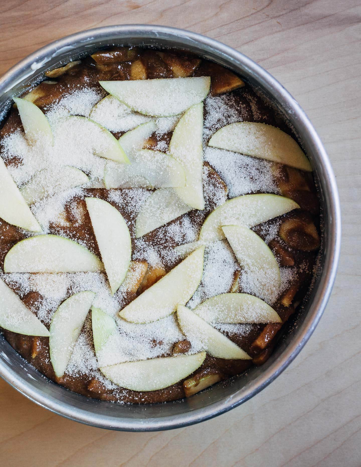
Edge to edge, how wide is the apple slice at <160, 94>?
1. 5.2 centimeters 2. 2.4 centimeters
2.
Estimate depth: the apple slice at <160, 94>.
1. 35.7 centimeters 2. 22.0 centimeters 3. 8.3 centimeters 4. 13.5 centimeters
1.
